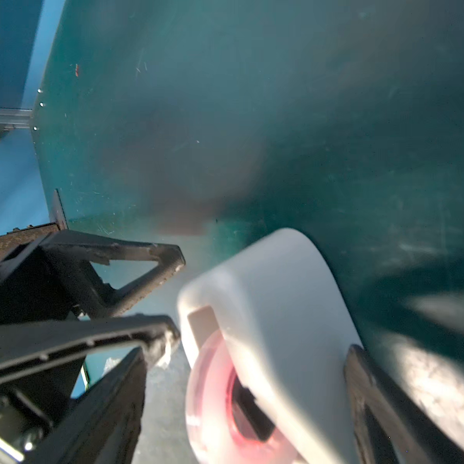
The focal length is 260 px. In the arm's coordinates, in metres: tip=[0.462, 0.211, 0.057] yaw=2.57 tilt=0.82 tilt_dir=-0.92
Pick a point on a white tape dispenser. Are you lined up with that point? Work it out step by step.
White tape dispenser: at (273, 306)
Spot straight below the gripper: (238, 373)
Gap right in the picture ≈ 0.008 m
Gap up in the picture ≈ 0.025 m
Picture right, in the arm's axes = (cos(yaw), sin(yaw)) = (cos(2.57), sin(2.57)) = (-0.841, 0.541)
Picture up, in the arm's axes = (-sin(yaw), cos(yaw)) = (-0.541, -0.841)
Move = gap right × picture right + gap up × picture up = 0.008 × (-0.841, 0.541) + 0.025 × (-0.541, -0.841) = (-0.020, -0.017) m
Target = tip + move = (0.462, 0.211) + (-0.020, -0.017) = (0.442, 0.194) m
Length of the move = √((-0.020)² + (-0.017)²) = 0.026 m
Lined up (within 0.02 m)? 0.026 ≥ 0.02, so no
